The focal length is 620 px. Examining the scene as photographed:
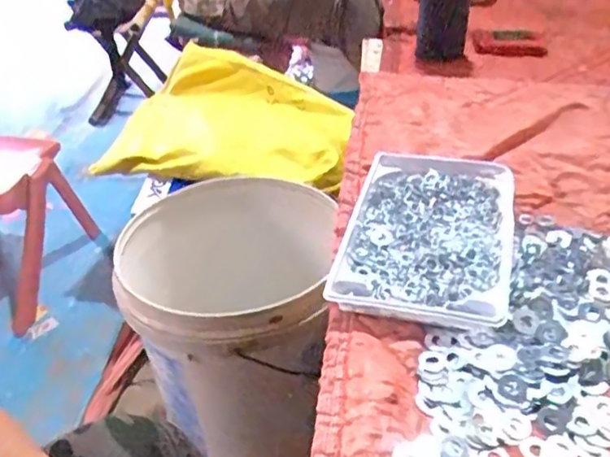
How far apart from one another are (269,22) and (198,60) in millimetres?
248

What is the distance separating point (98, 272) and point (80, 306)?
0.242 ft

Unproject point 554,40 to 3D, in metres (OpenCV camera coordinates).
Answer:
(0.303, -0.229, 0.759)

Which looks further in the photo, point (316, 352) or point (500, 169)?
point (316, 352)

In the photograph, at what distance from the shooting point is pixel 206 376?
0.772m

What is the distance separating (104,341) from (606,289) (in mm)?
968

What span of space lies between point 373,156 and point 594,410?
1.120 feet

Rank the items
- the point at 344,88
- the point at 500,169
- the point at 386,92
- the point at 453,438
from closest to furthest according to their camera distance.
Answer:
the point at 453,438 → the point at 500,169 → the point at 386,92 → the point at 344,88

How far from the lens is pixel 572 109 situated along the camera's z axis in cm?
71.6

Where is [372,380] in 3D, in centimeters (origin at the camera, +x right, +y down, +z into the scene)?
(5.3, 11.7, 48.3)

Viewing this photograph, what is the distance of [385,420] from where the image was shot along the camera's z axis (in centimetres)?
45.6

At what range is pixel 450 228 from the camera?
0.613 meters

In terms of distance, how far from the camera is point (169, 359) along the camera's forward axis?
76.7 cm

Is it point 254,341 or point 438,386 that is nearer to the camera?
point 438,386

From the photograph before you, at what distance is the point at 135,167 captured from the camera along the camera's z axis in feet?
3.416

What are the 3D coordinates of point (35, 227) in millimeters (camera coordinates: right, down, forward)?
(-494, -2, 1144)

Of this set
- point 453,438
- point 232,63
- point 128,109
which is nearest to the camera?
point 453,438

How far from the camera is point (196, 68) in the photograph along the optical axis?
3.568 ft

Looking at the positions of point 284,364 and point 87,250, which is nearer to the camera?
point 284,364

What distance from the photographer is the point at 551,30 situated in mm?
721

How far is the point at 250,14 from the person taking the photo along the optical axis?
4.167 feet

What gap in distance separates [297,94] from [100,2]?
0.607 m

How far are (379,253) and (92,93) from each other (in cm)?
129.6
